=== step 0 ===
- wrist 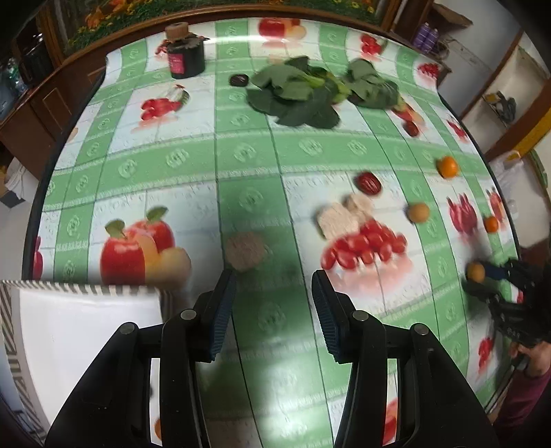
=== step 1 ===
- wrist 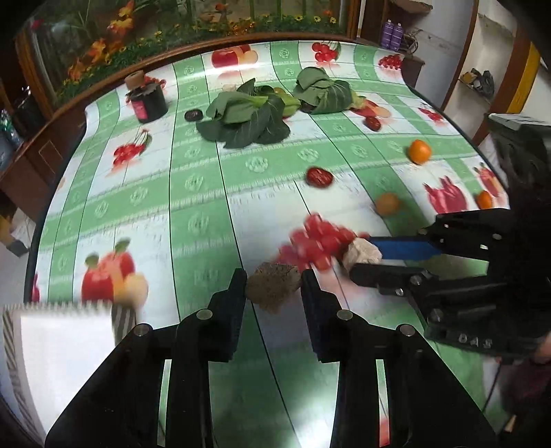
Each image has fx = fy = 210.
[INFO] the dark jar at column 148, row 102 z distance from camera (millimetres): 251
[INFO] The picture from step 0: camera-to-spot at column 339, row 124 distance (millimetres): 234
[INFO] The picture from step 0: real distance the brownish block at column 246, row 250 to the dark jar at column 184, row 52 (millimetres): 283
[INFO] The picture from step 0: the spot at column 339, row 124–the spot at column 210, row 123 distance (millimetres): 154
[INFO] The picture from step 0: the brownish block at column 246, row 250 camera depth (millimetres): 164
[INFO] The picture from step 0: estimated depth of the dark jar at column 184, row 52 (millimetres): 203
